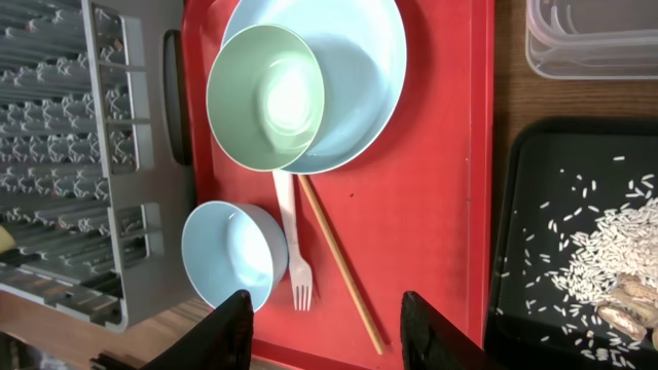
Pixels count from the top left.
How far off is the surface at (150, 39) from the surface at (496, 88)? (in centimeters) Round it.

Estimated: 33 centimeters.

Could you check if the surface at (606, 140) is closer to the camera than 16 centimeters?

No

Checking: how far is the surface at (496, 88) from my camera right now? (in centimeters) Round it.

That's 25 centimeters.

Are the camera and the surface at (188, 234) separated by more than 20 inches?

No

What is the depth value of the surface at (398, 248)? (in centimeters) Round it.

Maybe 30 centimeters.

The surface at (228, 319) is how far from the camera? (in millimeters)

The depth is 74 millimeters.

